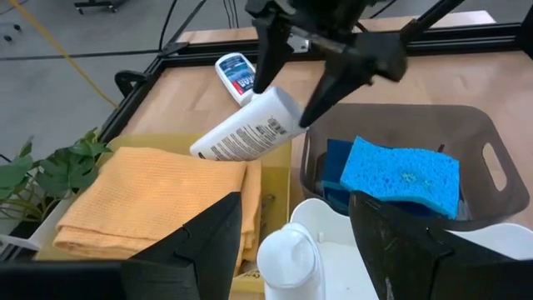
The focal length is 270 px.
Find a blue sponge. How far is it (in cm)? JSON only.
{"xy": [402, 173], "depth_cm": 25.8}
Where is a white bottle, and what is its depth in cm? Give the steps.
Position in the image: (246, 126)
Endpoints: (209, 158), (297, 103)
Apparent size = √((297 - 209)² + (158 - 103)²) = 104 px
True size ≈ 11.8 cm
Depth = focal length · true size / apparent size = 270 · 11.8 / 104 = 30.6 cm
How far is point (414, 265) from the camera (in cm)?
6.6
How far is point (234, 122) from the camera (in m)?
0.289
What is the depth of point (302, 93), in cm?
48.1
